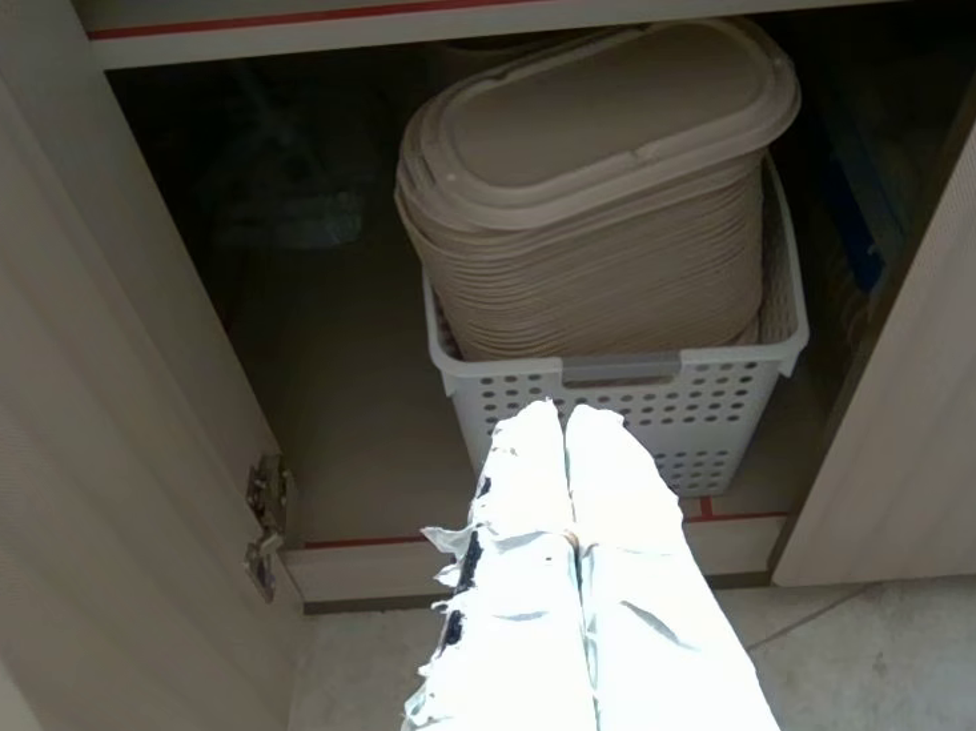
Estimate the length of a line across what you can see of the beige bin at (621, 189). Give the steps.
Physical span ≈ 22.8 cm
Endpoints: (397, 202), (760, 181)
Span in the image = √((760 - 397)² + (202 - 181)²) = 364 px
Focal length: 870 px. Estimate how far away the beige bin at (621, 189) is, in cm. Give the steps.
Distance from the camera = focal length × physical span / span in the image = 870 × 22.8 / 364 = 54.5 cm
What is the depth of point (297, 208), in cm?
96.0
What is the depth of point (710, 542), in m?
0.716
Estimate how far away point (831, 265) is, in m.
0.676
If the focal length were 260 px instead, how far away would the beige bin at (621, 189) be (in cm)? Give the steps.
Distance from the camera = focal length × physical span / span in the image = 260 × 22.8 / 364 = 16.3 cm
